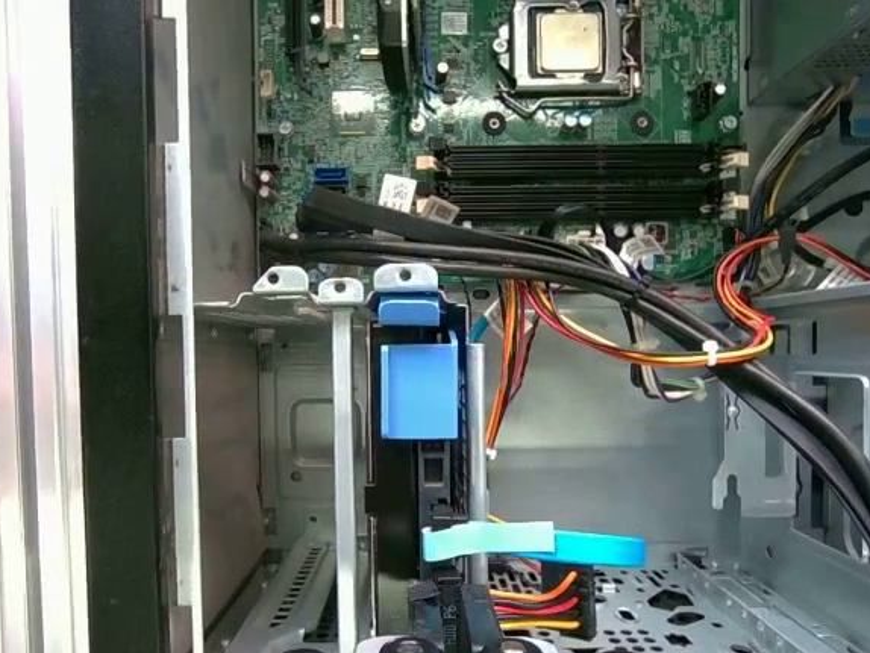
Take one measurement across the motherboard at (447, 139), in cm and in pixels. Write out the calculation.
Real size ≈ 24.1 cm
Opposite edges: (256, 139), (738, 139)
Apparent size = 738 − 256 = 482 px
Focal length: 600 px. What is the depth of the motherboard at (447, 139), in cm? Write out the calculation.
Depth = focal length × real size / apparent size = 600 × 24.1 / 482 = 30.0 cm
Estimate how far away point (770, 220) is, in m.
0.288
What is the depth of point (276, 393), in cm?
31.9
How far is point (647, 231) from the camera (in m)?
0.294
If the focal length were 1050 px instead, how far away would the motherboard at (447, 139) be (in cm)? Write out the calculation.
Depth = focal length × real size / apparent size = 1050 × 24.1 / 482 = 52.5 cm
